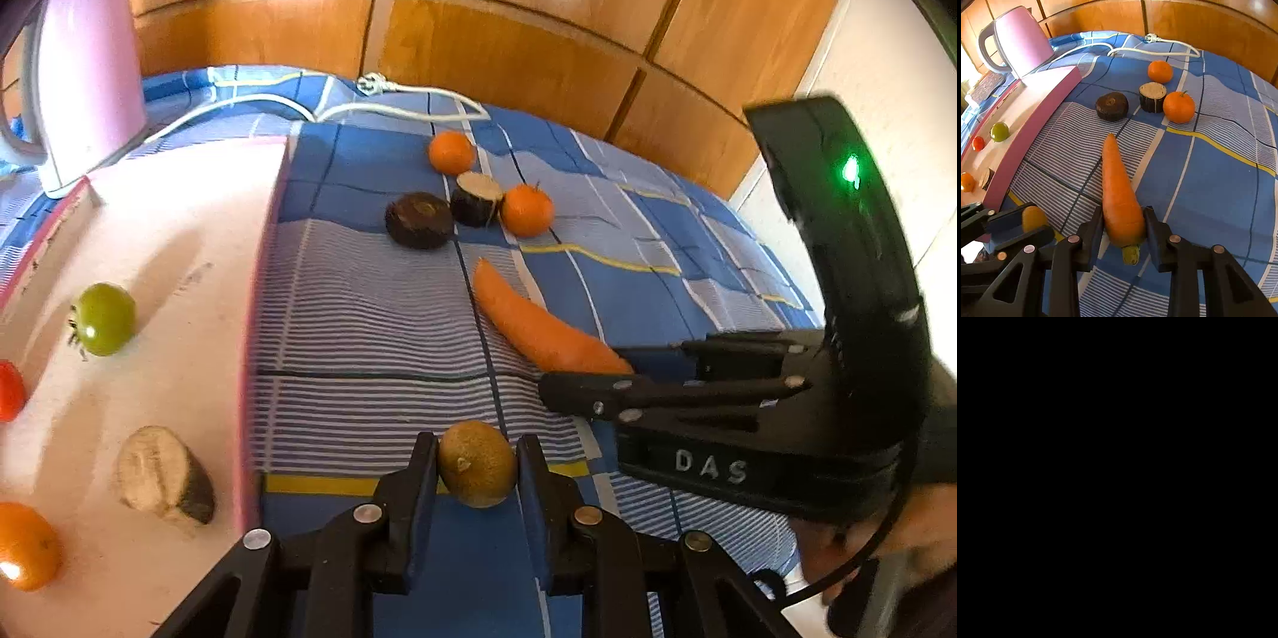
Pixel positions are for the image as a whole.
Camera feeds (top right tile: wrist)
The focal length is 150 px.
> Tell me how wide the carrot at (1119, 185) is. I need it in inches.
About 1.0in across.
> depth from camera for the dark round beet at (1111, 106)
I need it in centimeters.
Approximately 15.8cm.
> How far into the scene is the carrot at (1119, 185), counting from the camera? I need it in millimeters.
113mm from the camera.
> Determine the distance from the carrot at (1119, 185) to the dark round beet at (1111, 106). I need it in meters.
They're about 0.096m apart.
